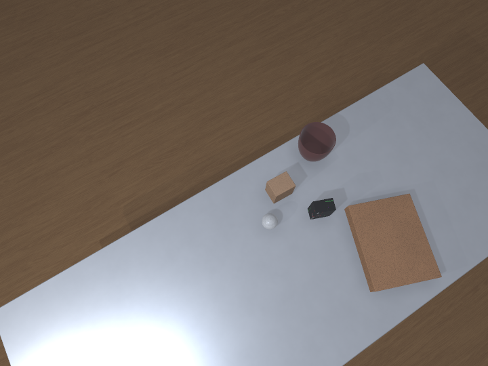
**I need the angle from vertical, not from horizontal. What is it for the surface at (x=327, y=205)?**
90 deg

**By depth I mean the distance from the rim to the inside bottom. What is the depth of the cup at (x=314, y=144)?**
8.6 cm

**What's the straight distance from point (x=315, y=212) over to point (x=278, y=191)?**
10.6 cm

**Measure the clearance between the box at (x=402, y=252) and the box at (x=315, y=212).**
4.6 cm

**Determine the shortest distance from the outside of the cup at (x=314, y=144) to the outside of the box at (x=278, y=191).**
7.3 cm

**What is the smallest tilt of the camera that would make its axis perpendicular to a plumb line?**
71 deg

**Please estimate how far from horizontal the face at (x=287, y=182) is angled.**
0 deg

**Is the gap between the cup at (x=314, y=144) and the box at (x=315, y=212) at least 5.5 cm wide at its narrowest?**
yes

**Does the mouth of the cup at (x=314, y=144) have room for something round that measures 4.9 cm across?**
yes

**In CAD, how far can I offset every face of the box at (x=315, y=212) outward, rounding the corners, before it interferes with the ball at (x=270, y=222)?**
9.0 cm

